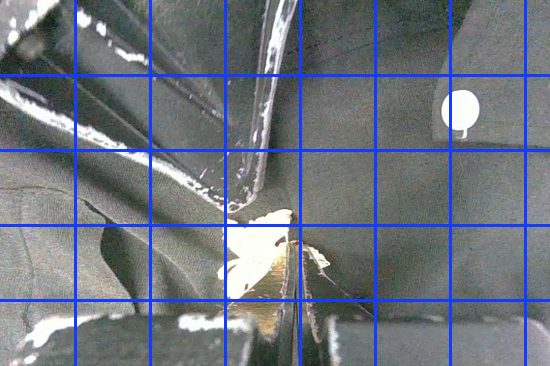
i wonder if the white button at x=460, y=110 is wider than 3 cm Nope.
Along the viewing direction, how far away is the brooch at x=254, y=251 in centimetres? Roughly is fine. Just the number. 15
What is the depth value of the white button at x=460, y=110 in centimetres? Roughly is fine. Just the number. 11
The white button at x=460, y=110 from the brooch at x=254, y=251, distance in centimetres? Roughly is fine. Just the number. 9
